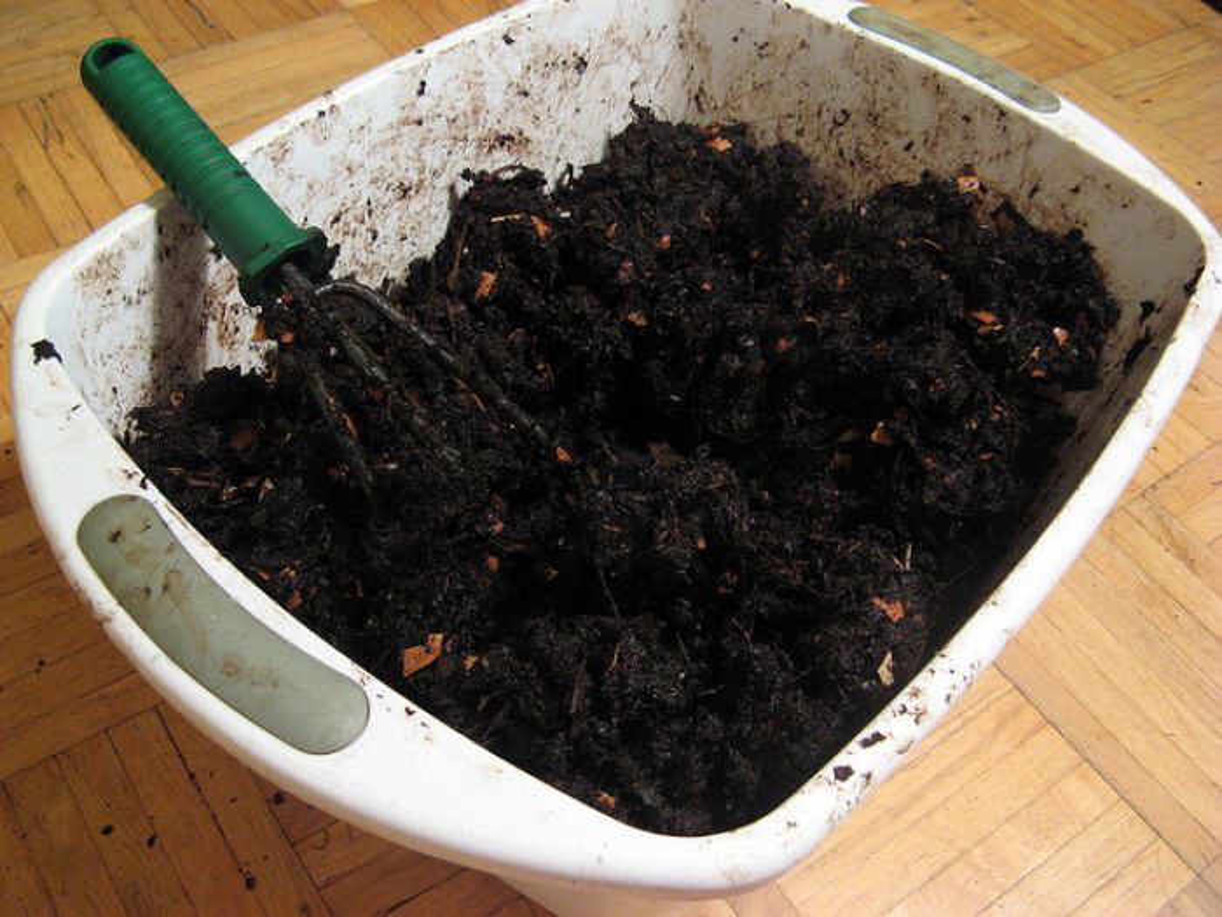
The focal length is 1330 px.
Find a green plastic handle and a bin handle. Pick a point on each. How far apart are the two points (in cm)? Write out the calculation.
Green plastic handle: pixel (199, 168), depth ≈ 50.6 cm
Bin handle: pixel (217, 631), depth ≈ 43.4 cm
Gap in the image plane ≈ 16.8 cm
Depth gap = 50.6 - 43.4 = 7.2 cm
Total distance = √(gap in the image plane² + depth gap²) = √(16.8² + 7.2²) = 18.3 cm
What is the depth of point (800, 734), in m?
0.498
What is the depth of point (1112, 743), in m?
0.671
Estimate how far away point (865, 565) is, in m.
0.538
